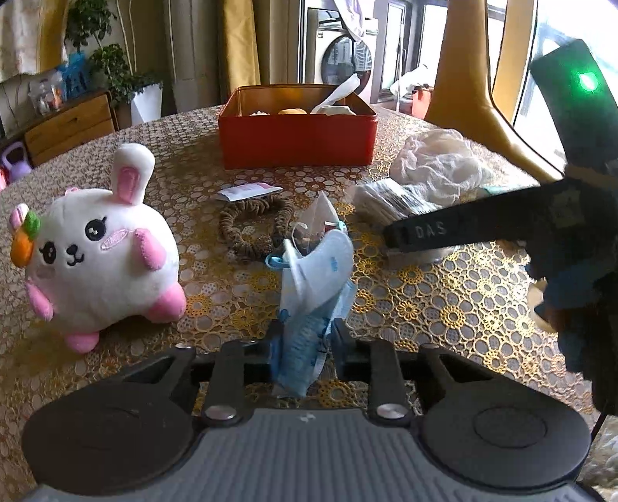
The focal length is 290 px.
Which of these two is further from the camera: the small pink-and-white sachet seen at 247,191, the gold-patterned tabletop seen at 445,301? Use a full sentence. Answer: Of the small pink-and-white sachet seen at 247,191 and the gold-patterned tabletop seen at 445,301, the one sitting further away is the small pink-and-white sachet.
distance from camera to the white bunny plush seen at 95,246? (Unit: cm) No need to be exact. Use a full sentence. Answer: The depth of the white bunny plush seen at 95,246 is 12 cm.
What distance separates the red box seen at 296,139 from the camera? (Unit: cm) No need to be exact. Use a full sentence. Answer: Seen from the camera, the red box seen at 296,139 lies at a depth of 30 cm.
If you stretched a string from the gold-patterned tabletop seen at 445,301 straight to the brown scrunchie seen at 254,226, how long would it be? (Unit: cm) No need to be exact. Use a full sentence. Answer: The straight-line distance between the gold-patterned tabletop seen at 445,301 and the brown scrunchie seen at 254,226 is 16 cm.
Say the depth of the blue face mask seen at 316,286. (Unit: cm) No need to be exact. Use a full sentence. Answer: Along the camera's viewing axis, the blue face mask seen at 316,286 is 13 cm out.
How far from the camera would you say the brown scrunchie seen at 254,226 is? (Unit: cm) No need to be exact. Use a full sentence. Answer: Relative to the camera, the brown scrunchie seen at 254,226 sits at a depth of 24 cm.
